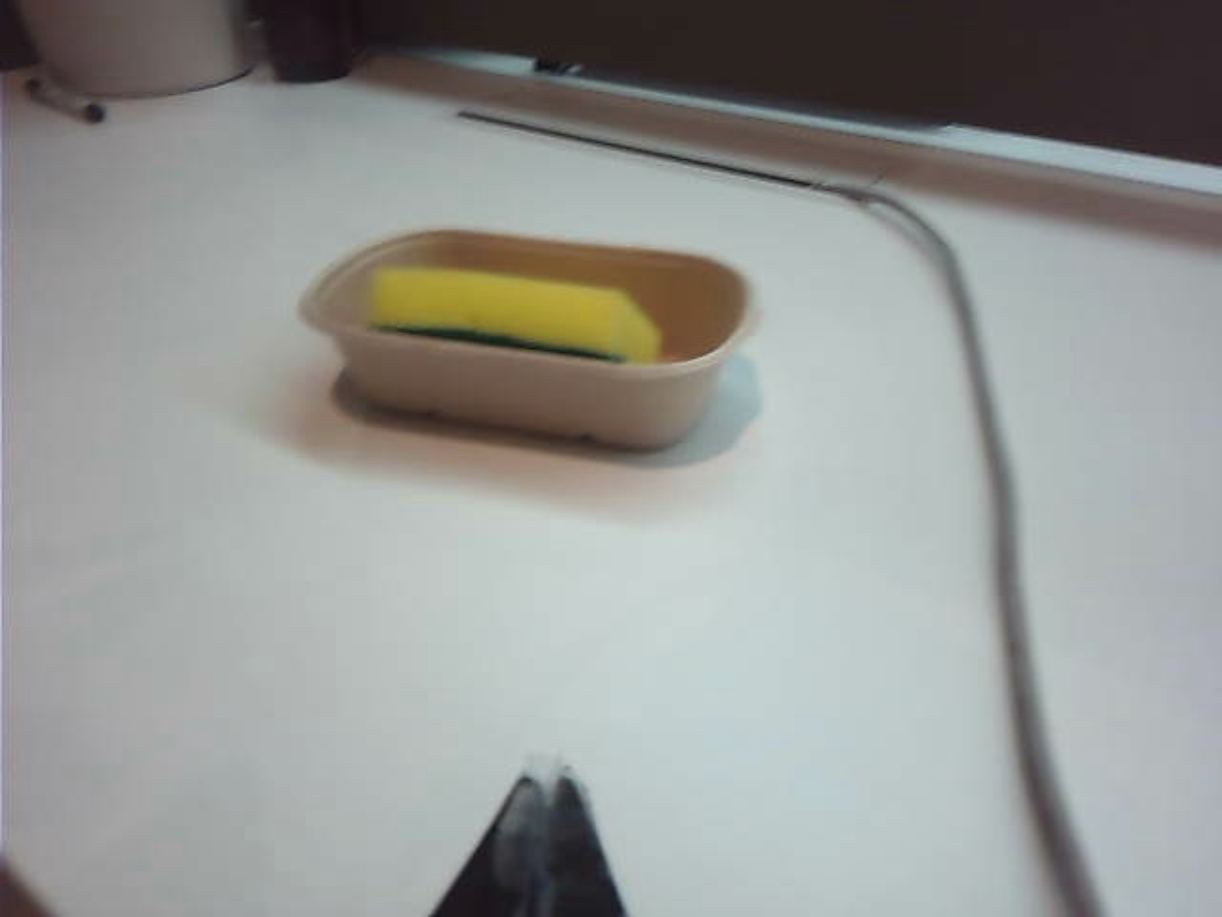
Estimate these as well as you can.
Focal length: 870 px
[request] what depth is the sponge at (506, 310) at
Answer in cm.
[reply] The camera is 34.2 centimeters from the sponge at (506, 310).
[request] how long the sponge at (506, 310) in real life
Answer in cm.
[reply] I'd guess 12.1 centimeters.
